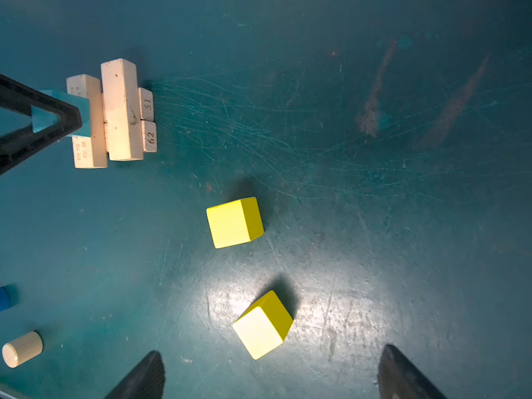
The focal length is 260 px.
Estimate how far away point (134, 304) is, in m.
0.278
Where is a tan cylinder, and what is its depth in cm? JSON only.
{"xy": [19, 350], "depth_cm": 32.4}
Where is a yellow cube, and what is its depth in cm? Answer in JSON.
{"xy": [263, 324], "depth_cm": 19.3}
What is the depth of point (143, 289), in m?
0.271
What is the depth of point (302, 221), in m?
0.204
